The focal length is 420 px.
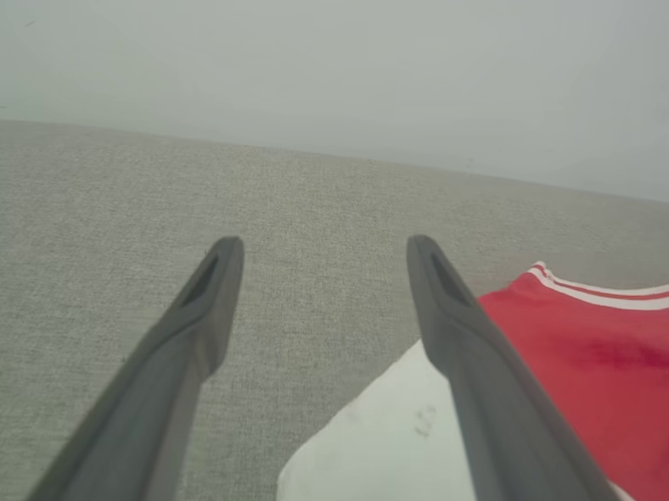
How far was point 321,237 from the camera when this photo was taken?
281 mm

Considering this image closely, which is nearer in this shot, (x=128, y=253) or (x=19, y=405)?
(x=19, y=405)

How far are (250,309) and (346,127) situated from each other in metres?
0.39

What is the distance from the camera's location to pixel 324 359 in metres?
0.21

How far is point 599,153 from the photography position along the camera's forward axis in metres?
0.59

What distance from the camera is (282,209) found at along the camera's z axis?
30.3 cm

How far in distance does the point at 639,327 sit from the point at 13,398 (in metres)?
0.31

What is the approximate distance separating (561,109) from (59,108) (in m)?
0.67

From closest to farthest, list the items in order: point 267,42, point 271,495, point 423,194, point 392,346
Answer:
point 271,495
point 392,346
point 423,194
point 267,42

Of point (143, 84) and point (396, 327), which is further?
point (143, 84)

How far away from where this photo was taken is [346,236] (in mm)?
287

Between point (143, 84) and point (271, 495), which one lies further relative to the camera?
point (143, 84)

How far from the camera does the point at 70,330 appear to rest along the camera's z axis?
0.651 ft

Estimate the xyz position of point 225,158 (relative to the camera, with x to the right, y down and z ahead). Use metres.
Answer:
(-0.099, -0.083, 0.370)

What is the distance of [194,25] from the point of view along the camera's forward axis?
0.47 meters

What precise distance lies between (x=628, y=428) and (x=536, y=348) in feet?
0.17

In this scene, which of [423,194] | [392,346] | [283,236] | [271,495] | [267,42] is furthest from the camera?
[267,42]

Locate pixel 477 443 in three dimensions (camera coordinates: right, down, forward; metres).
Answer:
(0.022, 0.030, 0.067)

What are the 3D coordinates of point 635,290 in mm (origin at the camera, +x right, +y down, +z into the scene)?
(210, 28, 285)

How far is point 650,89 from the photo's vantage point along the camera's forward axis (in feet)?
1.76

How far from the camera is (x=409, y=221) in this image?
314mm

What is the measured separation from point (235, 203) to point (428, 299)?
0.24 meters

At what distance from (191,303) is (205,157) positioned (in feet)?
1.03
